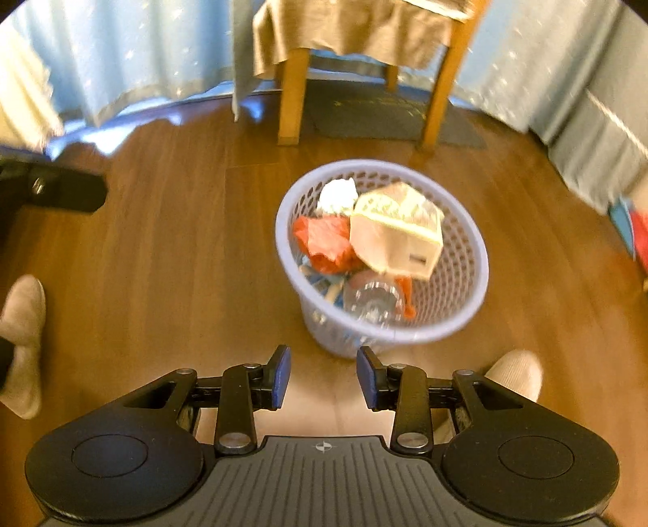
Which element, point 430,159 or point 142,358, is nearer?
point 142,358

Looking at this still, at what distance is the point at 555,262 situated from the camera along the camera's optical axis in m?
0.696

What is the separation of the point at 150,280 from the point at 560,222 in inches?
45.18

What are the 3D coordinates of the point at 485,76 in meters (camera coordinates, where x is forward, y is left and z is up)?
(0.891, -0.630, 0.784)

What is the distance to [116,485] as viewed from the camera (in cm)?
3.7

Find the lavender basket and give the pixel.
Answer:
(466, 280)

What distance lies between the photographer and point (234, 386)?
0.265ft

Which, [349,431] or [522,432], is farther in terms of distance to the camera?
[349,431]

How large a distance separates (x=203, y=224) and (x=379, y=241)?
0.392 m

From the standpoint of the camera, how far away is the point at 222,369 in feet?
1.502

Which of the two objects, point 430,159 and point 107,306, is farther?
point 430,159

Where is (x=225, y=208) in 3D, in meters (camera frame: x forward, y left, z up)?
(0.618, 0.201, 0.148)

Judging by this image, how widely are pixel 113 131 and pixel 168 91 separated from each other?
220 millimetres

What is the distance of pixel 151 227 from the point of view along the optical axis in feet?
1.887

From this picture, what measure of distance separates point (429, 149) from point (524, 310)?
512mm

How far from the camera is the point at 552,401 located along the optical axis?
50.3 centimetres

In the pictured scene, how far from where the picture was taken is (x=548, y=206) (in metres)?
0.819

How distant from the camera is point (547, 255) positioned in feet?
2.312
